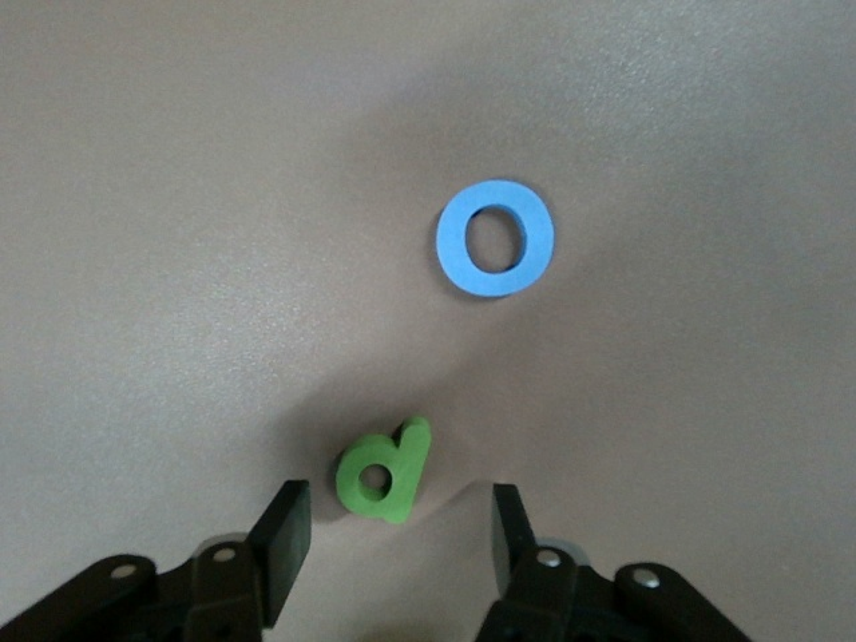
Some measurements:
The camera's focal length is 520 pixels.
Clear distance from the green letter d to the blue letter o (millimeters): 40 millimetres
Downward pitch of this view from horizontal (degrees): 82°
